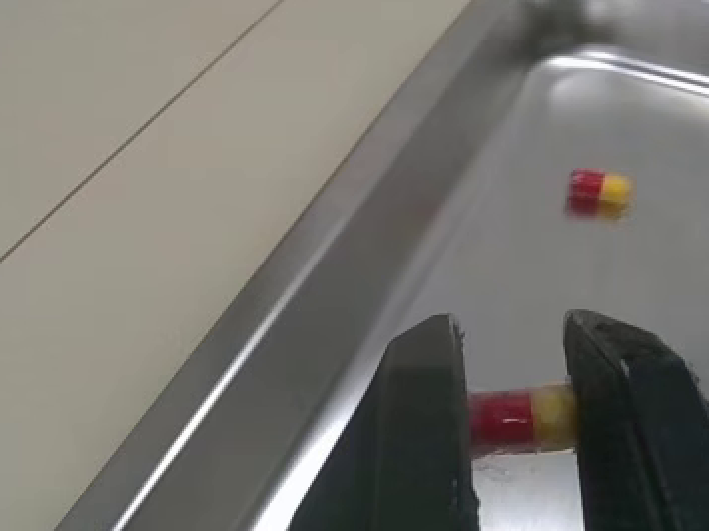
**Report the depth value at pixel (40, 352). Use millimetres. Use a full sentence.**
Seen from the camera, pixel (40, 352) lies at a depth of 208 millimetres.

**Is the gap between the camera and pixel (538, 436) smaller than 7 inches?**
yes

